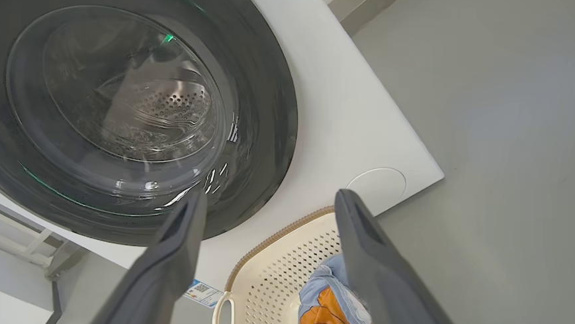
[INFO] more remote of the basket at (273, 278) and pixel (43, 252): Pixel (43, 252).
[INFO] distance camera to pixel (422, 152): 0.52 metres.
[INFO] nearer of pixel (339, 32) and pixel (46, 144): Pixel (339, 32).
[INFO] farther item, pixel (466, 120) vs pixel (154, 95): Pixel (466, 120).
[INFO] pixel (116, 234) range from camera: 0.51 metres.
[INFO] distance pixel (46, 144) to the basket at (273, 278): 0.43 metres.
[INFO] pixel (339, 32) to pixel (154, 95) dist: 0.26 metres.
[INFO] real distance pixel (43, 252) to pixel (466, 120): 2.02 metres.
